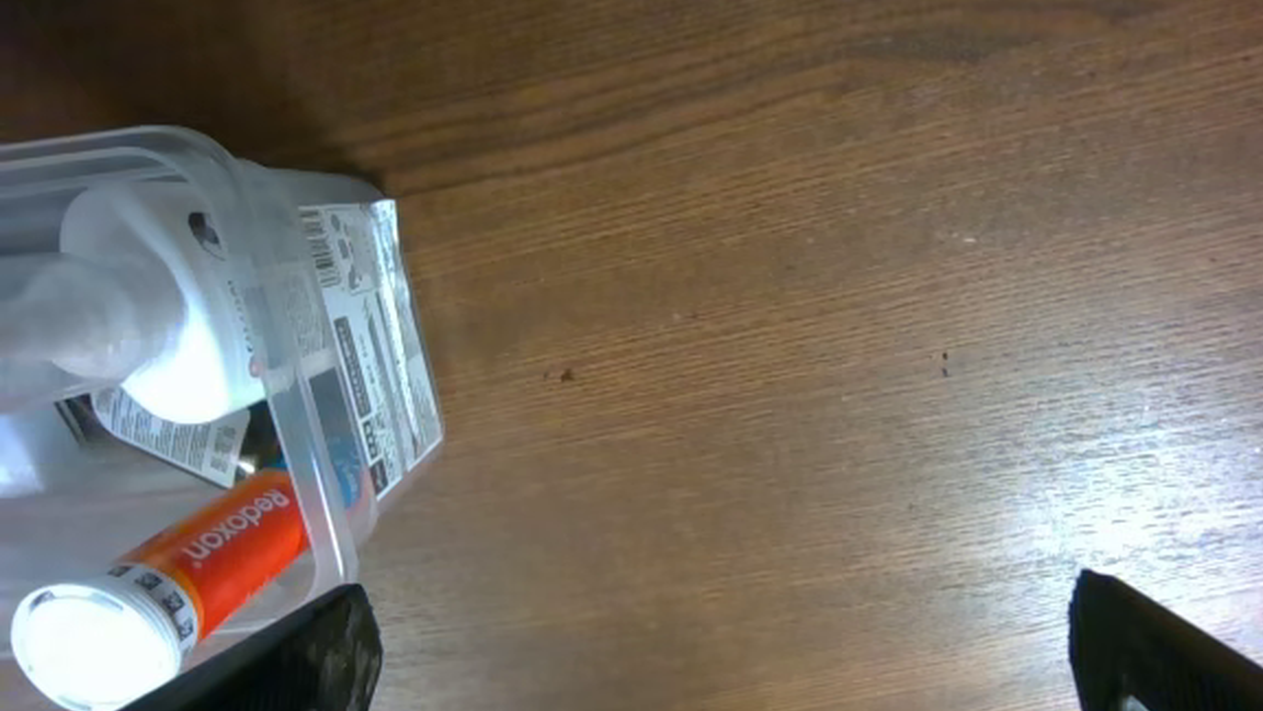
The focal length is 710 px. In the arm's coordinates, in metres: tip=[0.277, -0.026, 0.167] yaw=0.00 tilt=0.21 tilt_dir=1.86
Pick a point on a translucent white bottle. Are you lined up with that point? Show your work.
Translucent white bottle: pixel (123, 303)
Spot straight below the gripper: (726, 348)
Error right in the image ≈ -0.132 m
Error up in the image ≈ 0.032 m
Image right, in the arm's axes = (cos(yaw), sin(yaw)) = (cos(0.00), sin(0.00)) = (1.000, 0.000)
Image up, in the arm's axes = (-sin(yaw), cos(yaw)) = (0.000, 1.000)
Move = error right * image right + error up * image up = -0.132 * (1.000, 0.000) + 0.032 * (0.000, 1.000) = (-0.132, 0.032) m
Goal = tip + move = (0.277, -0.026) + (-0.132, 0.032) = (0.145, 0.006) m
Length of the move = sqrt((-0.132)^2 + 0.032^2) = 0.136 m
Lined up (within 0.02 m)? 0.136 >= 0.02, so no
